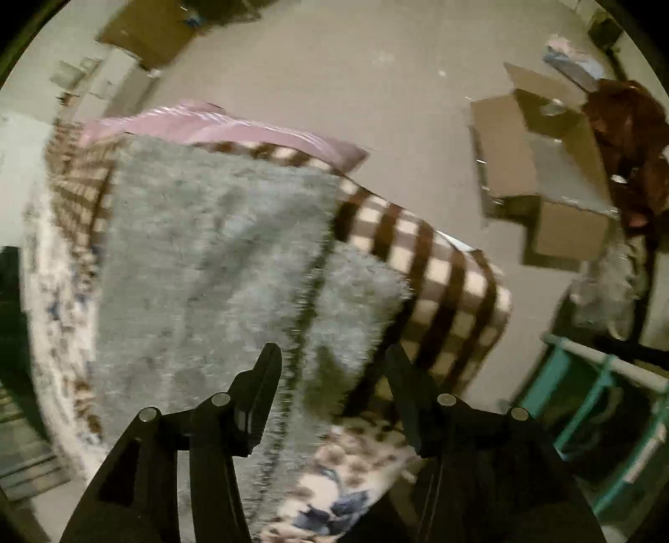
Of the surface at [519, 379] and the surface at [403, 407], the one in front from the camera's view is the surface at [403, 407].
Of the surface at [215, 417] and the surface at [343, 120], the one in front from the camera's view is the surface at [215, 417].
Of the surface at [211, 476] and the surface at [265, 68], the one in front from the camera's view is the surface at [211, 476].
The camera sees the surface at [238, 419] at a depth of 2.7 in.
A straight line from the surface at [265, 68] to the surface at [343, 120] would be 15.0 in long.
